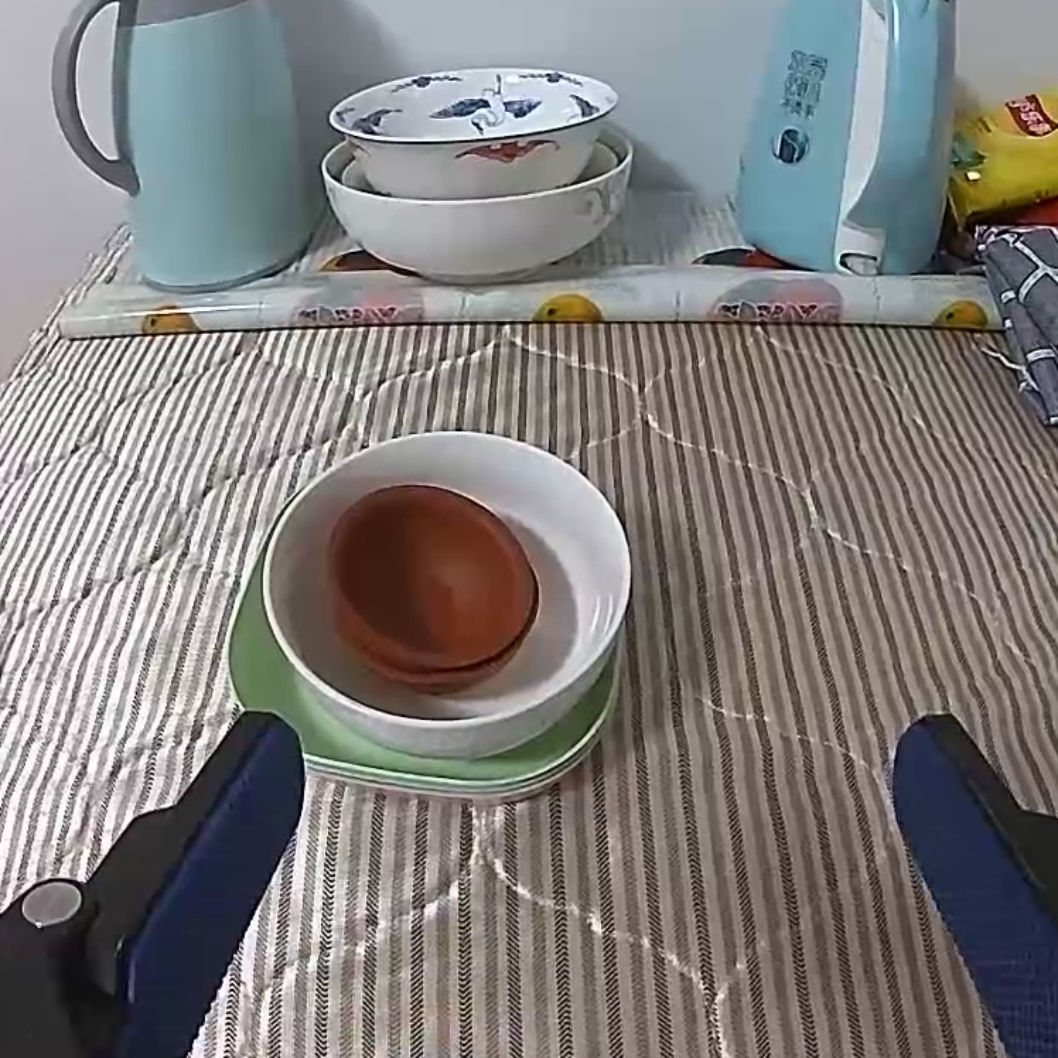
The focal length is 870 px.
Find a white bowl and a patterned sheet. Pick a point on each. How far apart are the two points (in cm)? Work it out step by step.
White bowl: at (577, 546), depth ≈ 31.0 cm
Patterned sheet: at (640, 1051), depth ≈ 23.7 cm
Offset in the image plane ≈ 16.1 cm
Depth offset = 31.0 − 23.7 = 7.3 cm
Total distance = √(offset in the image plane² + depth offset²) = √(16.1² + 7.3²) = 17.7 cm
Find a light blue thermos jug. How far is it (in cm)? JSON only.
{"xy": [215, 163], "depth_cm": 47.4}
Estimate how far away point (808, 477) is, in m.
0.43
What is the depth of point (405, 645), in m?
0.28
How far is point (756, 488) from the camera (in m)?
0.42
